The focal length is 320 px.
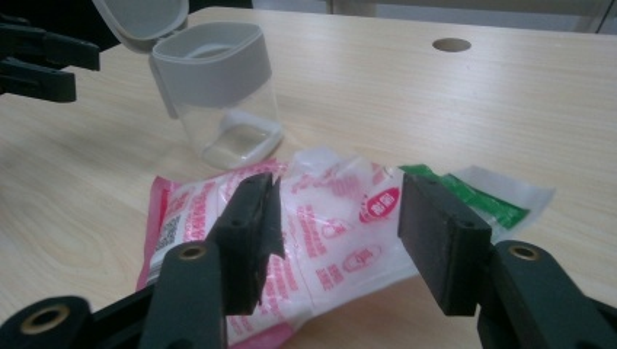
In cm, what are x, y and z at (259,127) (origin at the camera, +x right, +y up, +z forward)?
(-4.1, 4.0, 27.1)

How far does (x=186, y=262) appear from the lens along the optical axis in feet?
0.210

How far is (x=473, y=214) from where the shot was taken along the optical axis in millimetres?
75

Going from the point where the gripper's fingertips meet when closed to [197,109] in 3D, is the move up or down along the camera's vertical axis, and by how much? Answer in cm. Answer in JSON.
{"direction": "up", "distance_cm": 5.6}

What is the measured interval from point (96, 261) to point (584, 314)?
0.878 feet

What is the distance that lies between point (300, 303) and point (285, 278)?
0.048 feet

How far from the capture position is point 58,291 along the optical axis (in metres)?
0.212

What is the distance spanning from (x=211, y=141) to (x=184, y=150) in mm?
67

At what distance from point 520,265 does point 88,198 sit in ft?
1.053

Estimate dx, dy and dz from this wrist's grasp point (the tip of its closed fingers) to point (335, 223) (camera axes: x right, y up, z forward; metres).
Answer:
(0.007, -0.021, 0.069)

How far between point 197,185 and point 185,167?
9.6 centimetres

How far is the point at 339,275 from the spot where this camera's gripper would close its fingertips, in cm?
5.0

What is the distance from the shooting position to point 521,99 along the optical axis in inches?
12.58

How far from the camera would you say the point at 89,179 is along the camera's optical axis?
0.298m

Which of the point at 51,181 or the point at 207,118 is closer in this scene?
the point at 207,118

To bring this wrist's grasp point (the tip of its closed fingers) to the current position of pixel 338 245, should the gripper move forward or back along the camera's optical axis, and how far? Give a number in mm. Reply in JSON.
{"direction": "forward", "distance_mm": 56}

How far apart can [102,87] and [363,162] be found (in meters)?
0.426

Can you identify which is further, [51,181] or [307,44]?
[307,44]

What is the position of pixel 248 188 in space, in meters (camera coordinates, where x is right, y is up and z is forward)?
(-0.017, -0.004, 0.092)

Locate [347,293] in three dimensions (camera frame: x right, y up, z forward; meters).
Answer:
(0.016, -0.049, 0.130)

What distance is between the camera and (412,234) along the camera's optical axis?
9.4 centimetres

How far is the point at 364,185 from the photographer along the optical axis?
0.192 m

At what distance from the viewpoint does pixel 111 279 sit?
21.4 centimetres

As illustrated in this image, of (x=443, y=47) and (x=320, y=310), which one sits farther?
(x=443, y=47)

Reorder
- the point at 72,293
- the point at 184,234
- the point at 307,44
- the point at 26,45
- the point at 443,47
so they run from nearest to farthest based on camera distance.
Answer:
the point at 184,234
the point at 72,293
the point at 26,45
the point at 443,47
the point at 307,44

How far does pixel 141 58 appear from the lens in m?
0.516

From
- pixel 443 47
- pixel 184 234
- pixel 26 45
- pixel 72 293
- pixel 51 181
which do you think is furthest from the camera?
pixel 443 47
